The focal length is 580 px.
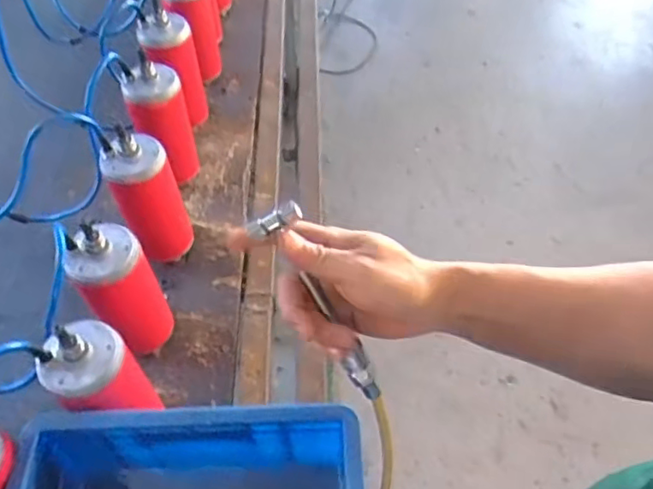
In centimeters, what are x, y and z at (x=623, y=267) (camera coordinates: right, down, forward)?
(22.6, 1.7, 44.1)

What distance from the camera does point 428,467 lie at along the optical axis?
1.346 m

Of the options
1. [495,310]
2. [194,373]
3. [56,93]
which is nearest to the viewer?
[495,310]

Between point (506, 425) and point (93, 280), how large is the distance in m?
1.174

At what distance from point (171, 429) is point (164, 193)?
1.034 ft

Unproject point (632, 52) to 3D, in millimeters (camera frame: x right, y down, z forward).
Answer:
(1230, -774, 2330)

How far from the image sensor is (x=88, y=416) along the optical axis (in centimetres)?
51.2

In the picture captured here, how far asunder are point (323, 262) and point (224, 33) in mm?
757

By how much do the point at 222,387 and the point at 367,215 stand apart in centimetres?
113.8

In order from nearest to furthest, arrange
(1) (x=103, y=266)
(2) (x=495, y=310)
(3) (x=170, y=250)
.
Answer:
(2) (x=495, y=310) → (1) (x=103, y=266) → (3) (x=170, y=250)

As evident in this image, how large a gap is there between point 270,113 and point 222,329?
40.7 centimetres

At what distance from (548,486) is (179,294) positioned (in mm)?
1035

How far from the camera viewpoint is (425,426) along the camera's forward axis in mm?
1456

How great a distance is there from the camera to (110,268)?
582 mm

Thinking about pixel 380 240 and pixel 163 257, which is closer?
pixel 380 240

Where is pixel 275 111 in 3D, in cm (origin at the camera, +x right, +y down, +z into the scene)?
(-8.6, -22.2, 96.3)

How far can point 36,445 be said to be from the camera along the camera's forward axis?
0.500 metres

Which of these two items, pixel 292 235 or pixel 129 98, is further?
pixel 129 98

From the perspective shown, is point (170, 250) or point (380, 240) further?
point (170, 250)

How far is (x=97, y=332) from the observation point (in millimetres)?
536

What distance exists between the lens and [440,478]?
1.328m

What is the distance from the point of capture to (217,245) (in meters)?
0.803

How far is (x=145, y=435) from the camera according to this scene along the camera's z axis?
0.525 m
